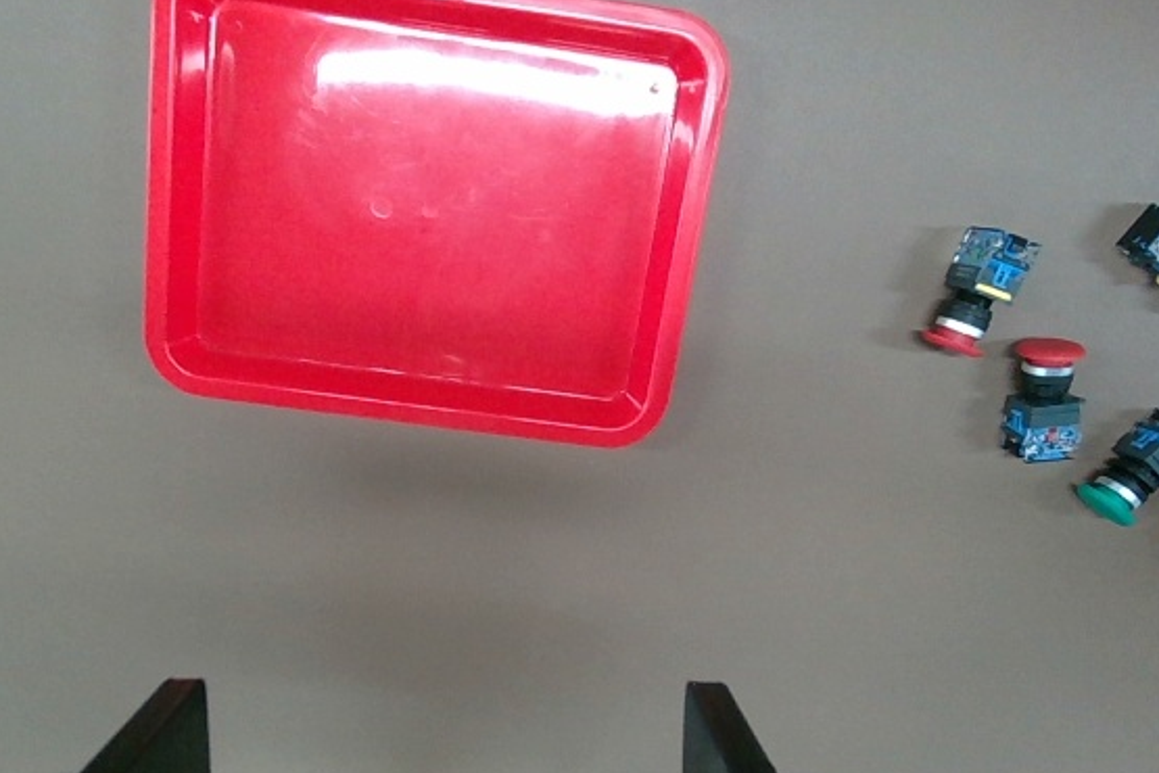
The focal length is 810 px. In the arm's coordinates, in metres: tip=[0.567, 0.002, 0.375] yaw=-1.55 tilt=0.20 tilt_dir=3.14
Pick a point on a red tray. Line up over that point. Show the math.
Red tray: pixel (429, 199)
Spot straight below the gripper: (484, 325)
Gap right in the image ~ -0.033 m
Gap up in the image ~ 0.081 m
Image right, in the arm's axes = (cos(yaw), sin(yaw)) = (cos(-1.55), sin(-1.55)) = (0.021, -1.000)
Image up, in the arm's axes = (-sin(yaw), cos(yaw)) = (1.000, 0.021)
Move = gap right * image right + gap up * image up = -0.033 * (0.021, -1.000) + 0.081 * (1.000, 0.021) = (0.080, 0.035) m
Target = tip + move = (0.567, 0.002) + (0.080, 0.035) = (0.647, 0.037) m
Distance to move = sqrt(0.080**2 + 0.035**2) = 0.087 m
Lined up before the move (within 0.02 m)? 0.087 >= 0.02, so no
